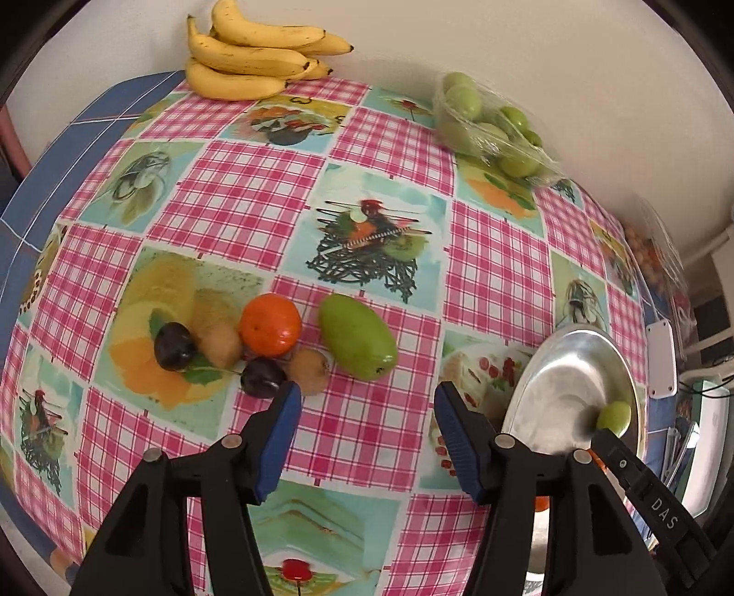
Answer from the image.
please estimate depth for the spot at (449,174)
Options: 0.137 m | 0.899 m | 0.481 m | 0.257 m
0.257 m
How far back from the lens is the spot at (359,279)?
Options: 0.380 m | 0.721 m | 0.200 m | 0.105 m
0.200 m
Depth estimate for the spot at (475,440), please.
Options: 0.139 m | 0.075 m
0.075 m
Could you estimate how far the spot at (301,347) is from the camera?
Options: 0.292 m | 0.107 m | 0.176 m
0.176 m
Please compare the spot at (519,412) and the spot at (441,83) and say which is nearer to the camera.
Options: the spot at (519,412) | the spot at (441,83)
the spot at (519,412)
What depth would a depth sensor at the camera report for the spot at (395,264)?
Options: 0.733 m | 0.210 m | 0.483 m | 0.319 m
0.210 m
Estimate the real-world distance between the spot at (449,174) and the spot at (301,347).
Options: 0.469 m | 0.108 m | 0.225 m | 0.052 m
0.225 m
